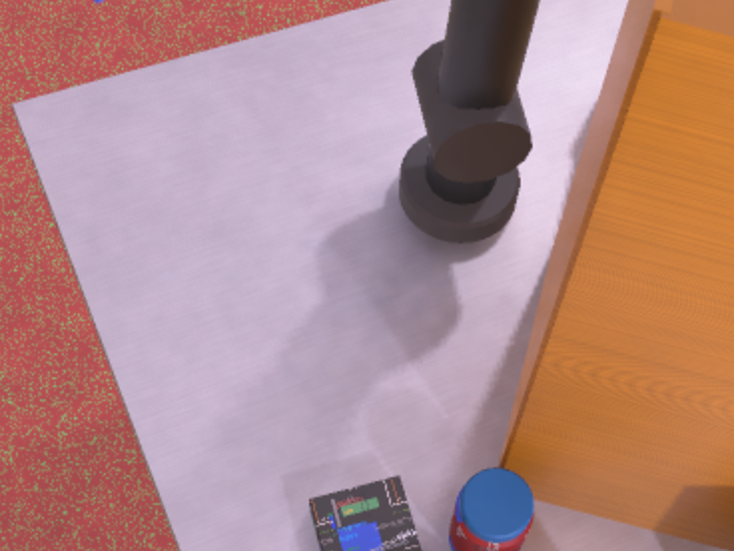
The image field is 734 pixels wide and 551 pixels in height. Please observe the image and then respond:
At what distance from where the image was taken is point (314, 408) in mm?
1094

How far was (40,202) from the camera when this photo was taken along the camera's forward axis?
1.946 m

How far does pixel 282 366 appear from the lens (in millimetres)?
1114

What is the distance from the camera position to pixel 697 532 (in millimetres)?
1014

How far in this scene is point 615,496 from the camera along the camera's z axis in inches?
39.18

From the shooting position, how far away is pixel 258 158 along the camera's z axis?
4.030ft

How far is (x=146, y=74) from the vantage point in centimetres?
127.6
